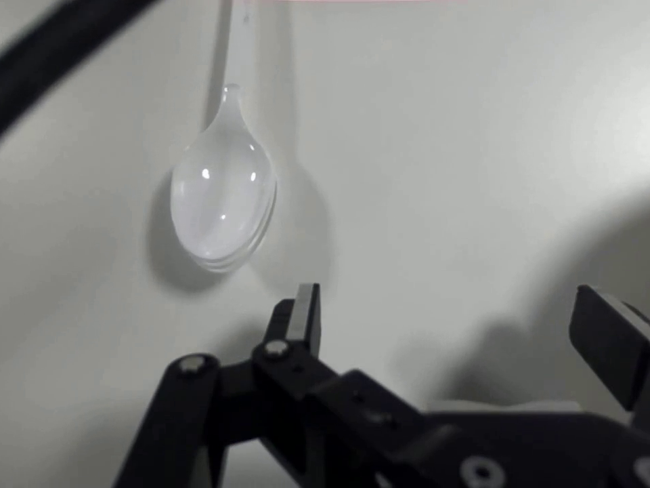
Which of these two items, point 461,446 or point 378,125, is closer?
point 461,446

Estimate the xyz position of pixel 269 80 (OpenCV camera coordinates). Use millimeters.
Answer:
(-24, -71, 218)

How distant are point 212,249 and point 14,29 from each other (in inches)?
5.53

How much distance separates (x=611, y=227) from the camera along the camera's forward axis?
195mm

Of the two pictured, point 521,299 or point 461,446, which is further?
point 521,299

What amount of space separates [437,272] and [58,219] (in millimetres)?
163

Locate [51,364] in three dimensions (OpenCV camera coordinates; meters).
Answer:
(-0.113, 0.050, 0.215)

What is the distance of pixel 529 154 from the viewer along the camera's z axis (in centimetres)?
20.2

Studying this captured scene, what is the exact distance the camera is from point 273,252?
0.688ft

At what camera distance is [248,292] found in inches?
8.23

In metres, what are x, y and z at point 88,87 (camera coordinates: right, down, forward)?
(-0.103, -0.069, 0.227)

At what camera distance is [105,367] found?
0.697 feet

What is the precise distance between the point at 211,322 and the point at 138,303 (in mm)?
32

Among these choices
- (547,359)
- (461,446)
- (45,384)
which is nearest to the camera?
(461,446)

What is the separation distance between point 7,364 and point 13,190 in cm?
7.4

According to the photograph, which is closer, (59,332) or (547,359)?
(547,359)

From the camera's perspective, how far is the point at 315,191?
21.0 centimetres

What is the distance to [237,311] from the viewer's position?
209mm

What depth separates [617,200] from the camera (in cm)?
19.6

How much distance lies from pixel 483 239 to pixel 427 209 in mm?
26

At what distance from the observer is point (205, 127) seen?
219 millimetres

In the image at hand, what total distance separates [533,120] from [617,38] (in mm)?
51

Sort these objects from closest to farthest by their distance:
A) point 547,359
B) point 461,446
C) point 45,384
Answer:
point 461,446
point 547,359
point 45,384
